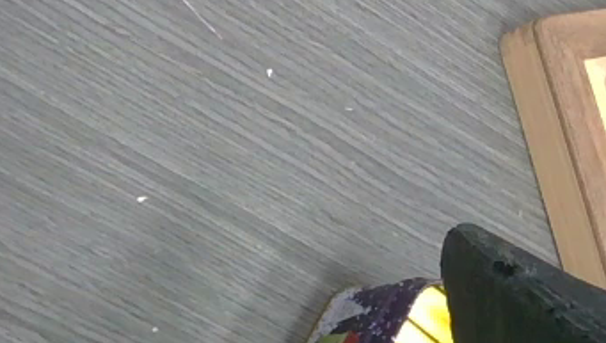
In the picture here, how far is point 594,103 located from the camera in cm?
33.8

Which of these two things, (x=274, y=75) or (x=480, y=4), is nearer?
(x=274, y=75)

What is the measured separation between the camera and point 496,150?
0.343 meters

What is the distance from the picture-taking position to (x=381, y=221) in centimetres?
31.0

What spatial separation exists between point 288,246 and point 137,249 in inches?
2.29

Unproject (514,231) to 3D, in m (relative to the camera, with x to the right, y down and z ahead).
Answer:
(0.089, 0.026, 0.339)

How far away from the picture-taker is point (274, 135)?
0.968 ft

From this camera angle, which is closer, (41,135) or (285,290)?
(41,135)

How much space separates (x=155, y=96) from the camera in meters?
0.276

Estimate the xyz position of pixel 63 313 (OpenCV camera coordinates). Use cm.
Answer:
(-8.0, 4.7, 24.8)

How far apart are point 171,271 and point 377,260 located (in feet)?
0.276

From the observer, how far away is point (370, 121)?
0.316m

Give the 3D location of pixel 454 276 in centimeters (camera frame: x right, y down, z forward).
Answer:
(2.7, 1.9, 14.3)

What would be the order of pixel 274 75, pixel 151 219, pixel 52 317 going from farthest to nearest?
pixel 274 75 > pixel 151 219 > pixel 52 317

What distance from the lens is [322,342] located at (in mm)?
272

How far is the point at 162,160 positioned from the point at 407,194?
10.4cm

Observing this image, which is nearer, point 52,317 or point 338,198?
point 52,317

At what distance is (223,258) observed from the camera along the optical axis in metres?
0.277

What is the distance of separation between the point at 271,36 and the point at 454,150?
0.093m

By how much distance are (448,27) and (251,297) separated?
15.1 cm

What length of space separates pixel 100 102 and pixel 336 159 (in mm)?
95

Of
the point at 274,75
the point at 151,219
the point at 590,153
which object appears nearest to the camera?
the point at 151,219

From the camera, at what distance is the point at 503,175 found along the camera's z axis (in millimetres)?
342
